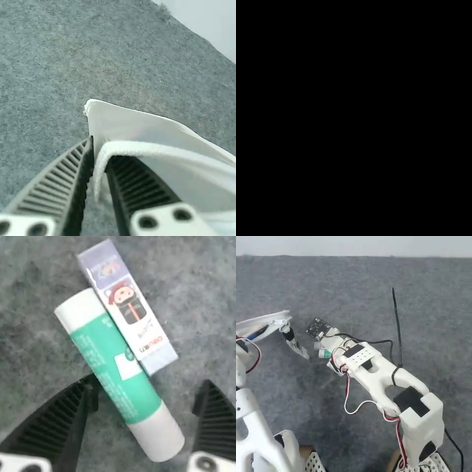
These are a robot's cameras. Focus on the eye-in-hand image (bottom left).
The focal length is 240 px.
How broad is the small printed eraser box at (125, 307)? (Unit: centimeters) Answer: 1.7 centimeters
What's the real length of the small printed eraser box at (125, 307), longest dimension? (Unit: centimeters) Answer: 6.2 centimeters
